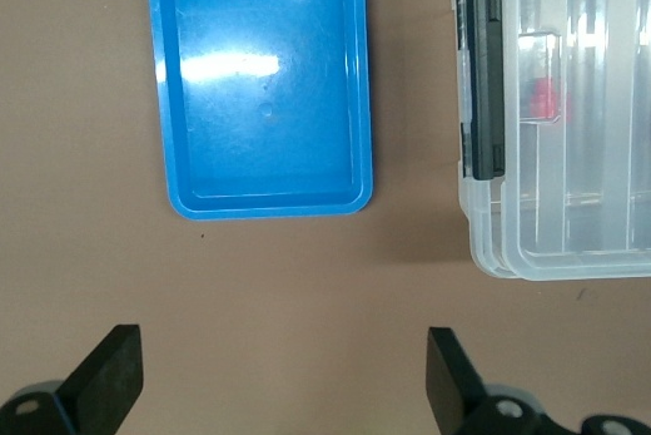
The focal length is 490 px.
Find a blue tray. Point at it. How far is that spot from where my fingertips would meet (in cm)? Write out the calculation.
Where the fingertips would meet: pixel (283, 355), depth ≈ 16.4 cm
Blue tray: pixel (258, 28), depth ≈ 61.8 cm
Forward = object depth − fingertip depth = 61.8 − 16.4 = 45.4 cm
Right of the fingertips ≈ -6.1 cm
Down from the fingertips ≈ -24.6 cm
Total distance = √(forward² + right² + down²) = √(45.4² + (-6.1)² + (-24.6)²) = 52.0 cm
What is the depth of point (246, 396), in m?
0.702
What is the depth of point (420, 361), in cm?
68.1
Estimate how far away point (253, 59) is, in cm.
62.5
